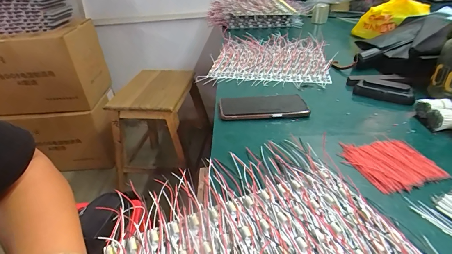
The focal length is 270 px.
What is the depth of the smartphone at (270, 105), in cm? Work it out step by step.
Opposite edges: (219, 110), (308, 106)
Physical size across the line of sight ≈ 16.9 cm
Apparent size = √((308 − 219)² + (110 − 106)²) = 89 px
Distance from the camera = focal length × physical size / apparent size = 270 × 16.9 / 89 = 51.3 cm
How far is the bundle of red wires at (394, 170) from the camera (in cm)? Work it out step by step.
Opposite edges: (339, 143), (450, 177)
Physical size across the line of sight ≈ 16.0 cm
Apparent size = √((450 − 339)² + (177 − 143)²) = 116 px
Distance from the camera = focal length × physical size / apparent size = 270 × 16.0 / 116 = 37.2 cm
